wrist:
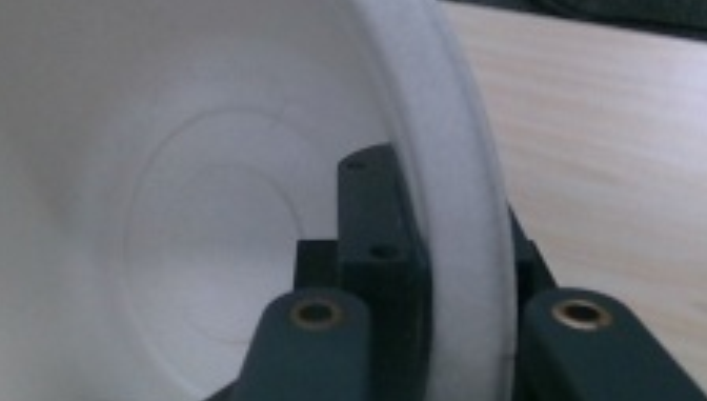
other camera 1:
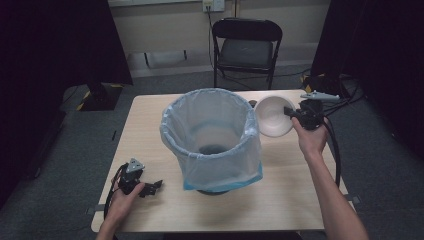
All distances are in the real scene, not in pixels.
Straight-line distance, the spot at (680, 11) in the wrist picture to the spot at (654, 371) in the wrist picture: one thousand five hundred sixty-six millimetres.
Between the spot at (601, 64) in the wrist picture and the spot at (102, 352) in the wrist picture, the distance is three hundred three millimetres.
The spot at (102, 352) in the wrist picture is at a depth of one hundred eighty-three millimetres.
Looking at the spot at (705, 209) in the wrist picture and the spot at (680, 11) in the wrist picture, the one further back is the spot at (680, 11) in the wrist picture.
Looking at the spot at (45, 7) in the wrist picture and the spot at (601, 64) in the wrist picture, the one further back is the spot at (601, 64) in the wrist picture.
